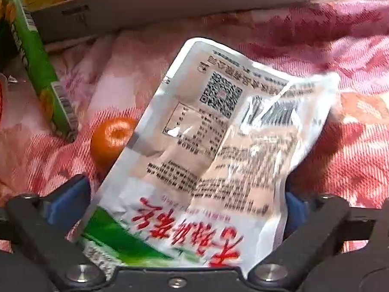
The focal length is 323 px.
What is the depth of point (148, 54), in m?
0.217
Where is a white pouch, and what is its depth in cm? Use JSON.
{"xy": [217, 142], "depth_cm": 14.5}
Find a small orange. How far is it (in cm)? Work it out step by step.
Pixel: (111, 140)
Endpoints: (93, 162), (124, 116)
Size in the image = √((124 − 93)² + (162 − 116)²) = 55 px
Actual size ≈ 2.9 cm
Depth = focal length × actual size ÷ size in the image = 323 × 2.9 ÷ 55 = 17.0 cm
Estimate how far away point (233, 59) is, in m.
0.158
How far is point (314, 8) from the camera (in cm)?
20.3
